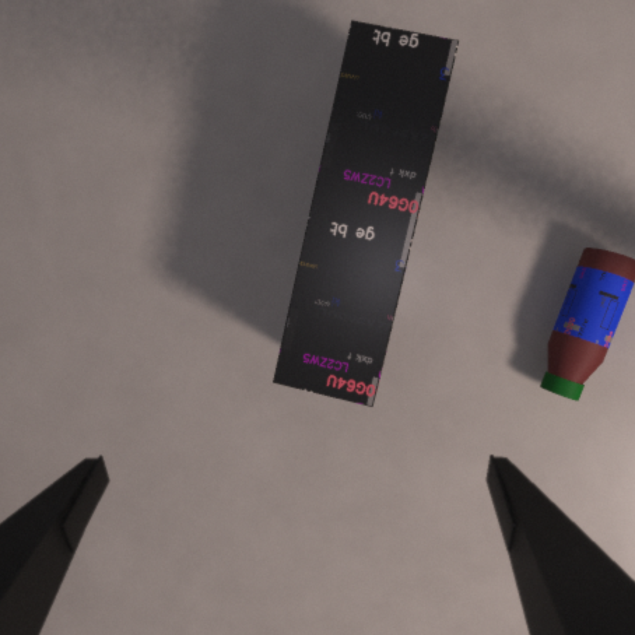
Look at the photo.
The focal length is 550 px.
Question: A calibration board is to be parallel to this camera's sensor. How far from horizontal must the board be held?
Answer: 9 deg.

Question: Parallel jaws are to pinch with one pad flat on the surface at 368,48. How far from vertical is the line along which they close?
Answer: 0 deg.

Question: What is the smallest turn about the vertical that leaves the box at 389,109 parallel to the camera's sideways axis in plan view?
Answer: 77 deg.

